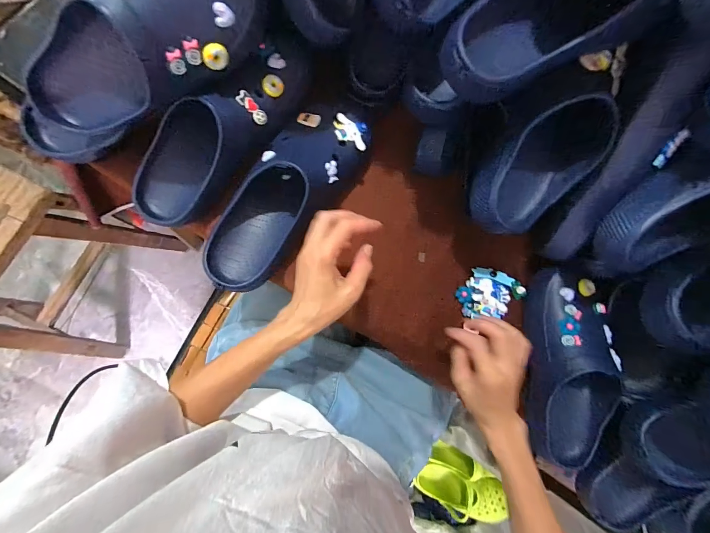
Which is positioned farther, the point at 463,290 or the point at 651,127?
the point at 463,290

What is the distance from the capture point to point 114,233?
0.783 meters

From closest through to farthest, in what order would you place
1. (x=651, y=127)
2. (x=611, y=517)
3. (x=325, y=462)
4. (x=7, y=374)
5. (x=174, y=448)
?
(x=174, y=448) < (x=325, y=462) < (x=651, y=127) < (x=611, y=517) < (x=7, y=374)

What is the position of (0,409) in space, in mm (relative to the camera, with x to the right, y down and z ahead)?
(-1075, 433, 1008)

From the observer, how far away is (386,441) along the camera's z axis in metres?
0.509

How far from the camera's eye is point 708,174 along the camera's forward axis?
34.1 centimetres

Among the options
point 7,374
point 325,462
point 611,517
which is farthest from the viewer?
point 7,374

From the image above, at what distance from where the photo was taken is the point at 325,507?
0.896 ft

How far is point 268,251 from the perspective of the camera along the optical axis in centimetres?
44.1

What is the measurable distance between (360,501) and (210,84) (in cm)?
44.7

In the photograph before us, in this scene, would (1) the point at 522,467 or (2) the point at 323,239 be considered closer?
(2) the point at 323,239

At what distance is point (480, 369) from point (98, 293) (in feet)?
3.798

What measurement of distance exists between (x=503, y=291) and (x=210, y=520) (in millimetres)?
453

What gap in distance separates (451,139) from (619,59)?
204 millimetres

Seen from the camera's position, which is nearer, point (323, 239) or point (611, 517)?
point (323, 239)

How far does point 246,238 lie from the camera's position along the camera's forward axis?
0.449m

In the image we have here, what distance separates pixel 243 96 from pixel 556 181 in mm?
394

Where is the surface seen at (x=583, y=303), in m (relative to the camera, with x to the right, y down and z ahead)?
(0.322, 0.052, 0.469)

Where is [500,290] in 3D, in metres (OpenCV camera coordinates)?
(0.220, 0.036, 0.505)

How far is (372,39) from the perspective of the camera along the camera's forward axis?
42.3 cm

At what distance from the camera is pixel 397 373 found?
1.902 ft

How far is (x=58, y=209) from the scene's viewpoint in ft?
2.115

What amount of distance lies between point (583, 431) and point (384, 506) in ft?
1.022
